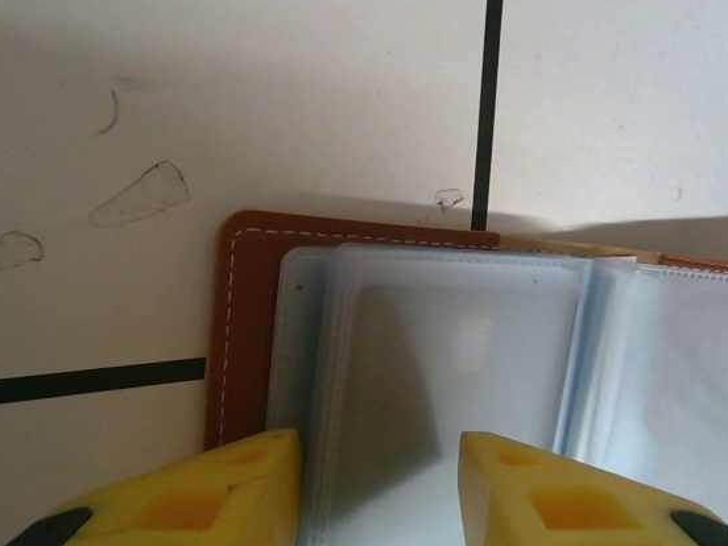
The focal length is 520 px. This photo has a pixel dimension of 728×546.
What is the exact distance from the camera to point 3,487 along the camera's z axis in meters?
0.080

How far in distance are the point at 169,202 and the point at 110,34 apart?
0.99 inches

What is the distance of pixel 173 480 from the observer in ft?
0.236

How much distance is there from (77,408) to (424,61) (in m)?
0.083

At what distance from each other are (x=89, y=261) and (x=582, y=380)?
0.100 meters

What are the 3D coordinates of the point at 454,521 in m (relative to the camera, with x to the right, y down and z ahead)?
(0.019, 0.052, 0.109)

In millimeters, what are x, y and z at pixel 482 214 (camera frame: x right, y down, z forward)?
(24, -12, 107)

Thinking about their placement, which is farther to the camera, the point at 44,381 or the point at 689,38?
the point at 689,38

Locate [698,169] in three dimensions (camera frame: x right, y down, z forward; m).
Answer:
(0.086, -0.027, 0.131)

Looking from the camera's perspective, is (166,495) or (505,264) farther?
(505,264)

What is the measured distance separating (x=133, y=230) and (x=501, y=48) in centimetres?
7.6

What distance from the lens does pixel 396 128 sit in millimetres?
95

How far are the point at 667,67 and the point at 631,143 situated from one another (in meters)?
0.020

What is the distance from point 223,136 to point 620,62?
0.089 metres

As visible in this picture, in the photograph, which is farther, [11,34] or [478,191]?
[478,191]

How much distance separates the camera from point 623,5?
11.2cm

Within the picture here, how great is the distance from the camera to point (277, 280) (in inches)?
3.44

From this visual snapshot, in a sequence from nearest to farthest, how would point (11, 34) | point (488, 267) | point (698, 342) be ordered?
point (11, 34) < point (488, 267) < point (698, 342)

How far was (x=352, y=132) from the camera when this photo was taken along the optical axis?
92 millimetres

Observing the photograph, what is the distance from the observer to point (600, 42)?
0.111 metres

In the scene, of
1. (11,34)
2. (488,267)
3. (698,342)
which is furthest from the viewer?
(698,342)

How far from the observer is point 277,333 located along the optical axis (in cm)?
8.8

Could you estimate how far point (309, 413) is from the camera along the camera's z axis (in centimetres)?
9.3
